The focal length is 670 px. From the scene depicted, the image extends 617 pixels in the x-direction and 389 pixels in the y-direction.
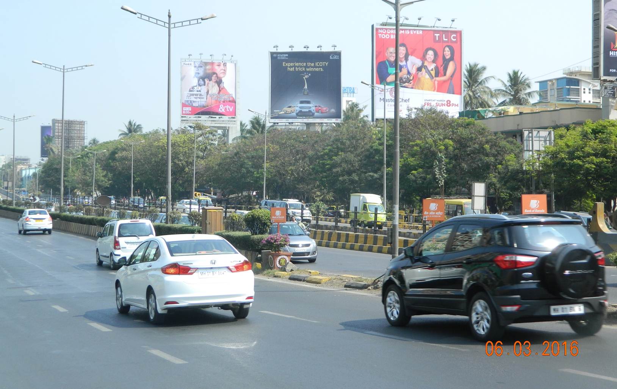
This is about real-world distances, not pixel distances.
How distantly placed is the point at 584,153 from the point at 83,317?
31.2 m

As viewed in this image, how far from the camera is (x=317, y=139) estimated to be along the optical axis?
234 ft

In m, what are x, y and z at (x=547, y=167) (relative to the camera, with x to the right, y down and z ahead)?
(13.53, -1.50, 38.12)

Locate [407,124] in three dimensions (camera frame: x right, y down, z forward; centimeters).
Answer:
(842, -590, 5691)

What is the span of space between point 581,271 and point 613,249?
14494mm

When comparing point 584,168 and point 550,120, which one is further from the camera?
point 550,120

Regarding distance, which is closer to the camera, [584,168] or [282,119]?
[584,168]

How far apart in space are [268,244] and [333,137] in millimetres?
44534

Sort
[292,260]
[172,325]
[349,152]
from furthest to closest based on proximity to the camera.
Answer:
[349,152] → [292,260] → [172,325]

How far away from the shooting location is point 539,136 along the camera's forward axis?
26719mm

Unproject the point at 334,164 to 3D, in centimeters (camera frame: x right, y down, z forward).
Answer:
(240, -273, 6122)

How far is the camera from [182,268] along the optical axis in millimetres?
10758

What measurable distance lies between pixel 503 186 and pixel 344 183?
60.9ft

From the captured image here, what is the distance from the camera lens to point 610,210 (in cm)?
3638

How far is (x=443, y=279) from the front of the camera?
9281 millimetres

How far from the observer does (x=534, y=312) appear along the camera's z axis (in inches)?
319

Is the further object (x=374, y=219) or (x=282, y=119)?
(x=282, y=119)

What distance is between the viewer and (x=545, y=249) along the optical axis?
8.21 m

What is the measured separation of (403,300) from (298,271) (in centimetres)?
991

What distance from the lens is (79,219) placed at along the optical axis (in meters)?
45.0

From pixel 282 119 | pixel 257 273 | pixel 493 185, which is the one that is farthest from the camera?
pixel 282 119

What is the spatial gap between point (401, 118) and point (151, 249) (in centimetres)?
5216

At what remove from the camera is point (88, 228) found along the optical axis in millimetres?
43188
